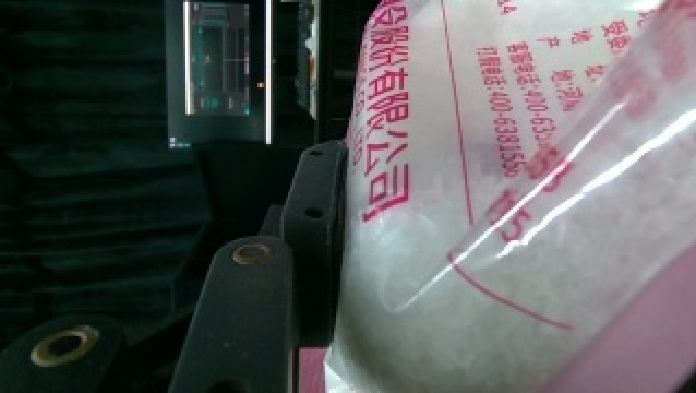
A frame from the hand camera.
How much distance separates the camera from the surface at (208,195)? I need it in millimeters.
~1806 millimeters.
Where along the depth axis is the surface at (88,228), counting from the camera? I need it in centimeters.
~201.2 centimeters.
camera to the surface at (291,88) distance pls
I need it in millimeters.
~1689 millimeters.
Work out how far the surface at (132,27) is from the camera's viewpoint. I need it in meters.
~1.812 meters.
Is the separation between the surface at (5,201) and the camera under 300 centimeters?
Yes.
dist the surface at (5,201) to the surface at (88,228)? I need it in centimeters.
~32.5 centimeters.
